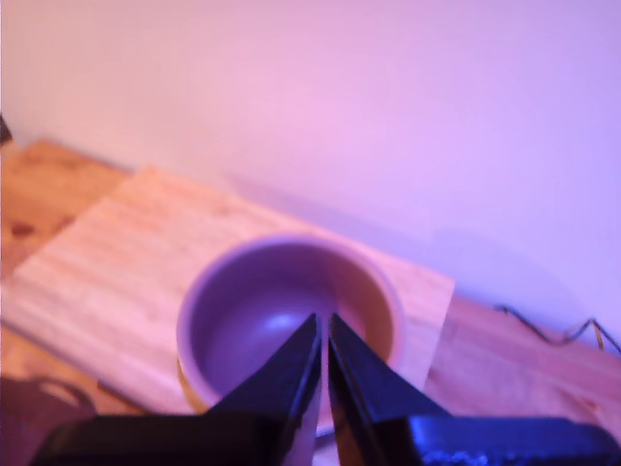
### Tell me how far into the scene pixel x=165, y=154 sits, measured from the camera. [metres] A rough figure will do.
About 0.73 metres.

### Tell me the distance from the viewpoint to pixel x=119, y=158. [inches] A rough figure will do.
About 31 inches.

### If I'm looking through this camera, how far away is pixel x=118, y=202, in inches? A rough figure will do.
About 24 inches.

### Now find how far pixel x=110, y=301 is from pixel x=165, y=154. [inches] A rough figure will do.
About 12 inches.

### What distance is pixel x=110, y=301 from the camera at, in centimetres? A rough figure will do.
About 50 centimetres.

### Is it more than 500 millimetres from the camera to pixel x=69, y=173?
Yep.

